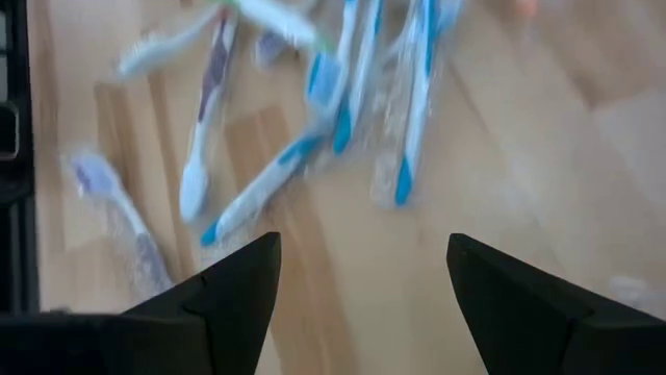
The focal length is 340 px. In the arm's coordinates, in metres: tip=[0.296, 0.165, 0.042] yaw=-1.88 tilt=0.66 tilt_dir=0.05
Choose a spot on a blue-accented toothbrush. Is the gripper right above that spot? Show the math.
Blue-accented toothbrush: at (435, 22)
Where the gripper would land: (385, 256)
Offset right in the image ≈ 0.030 m
Offset up in the image ≈ 0.112 m
Image right, in the arm's axes = (cos(yaw), sin(yaw)) = (cos(-1.88), sin(-1.88)) = (-0.304, -0.953)
Image up, in the arm's axes = (-sin(yaw), cos(yaw)) = (0.953, -0.304)
Move = offset right × image right + offset up × image up = 0.030 × (-0.304, -0.953) + 0.112 × (0.953, -0.304) = (0.098, -0.063) m
Target = tip + move = (0.296, 0.165) + (0.098, -0.063) = (0.394, 0.102) m
Length of the move = √(0.098² + (-0.063)²) = 0.117 m
Lined up (within 0.02 m)? 0.117 ≥ 0.02, so no
